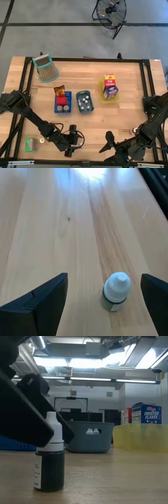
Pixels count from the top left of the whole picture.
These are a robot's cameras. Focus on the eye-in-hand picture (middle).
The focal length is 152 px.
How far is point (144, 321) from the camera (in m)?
0.122
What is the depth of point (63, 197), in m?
0.215
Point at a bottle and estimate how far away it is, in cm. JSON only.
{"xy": [117, 291], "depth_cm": 9.7}
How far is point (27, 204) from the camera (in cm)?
20.6
